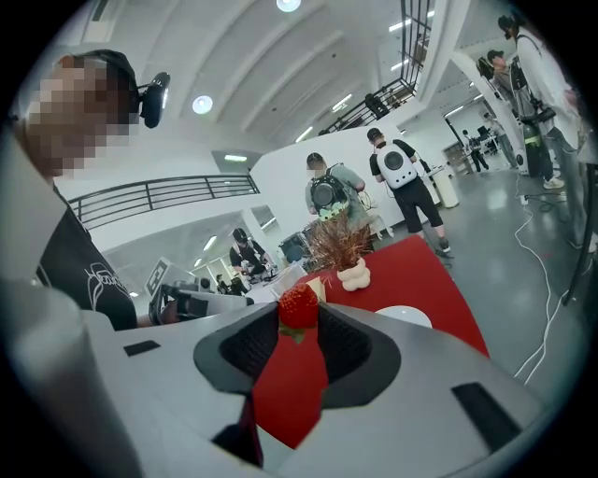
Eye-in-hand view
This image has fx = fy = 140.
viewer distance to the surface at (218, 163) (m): 4.01
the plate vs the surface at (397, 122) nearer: plate
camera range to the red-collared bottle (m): red-collared bottle not visible
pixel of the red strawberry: (297, 305)
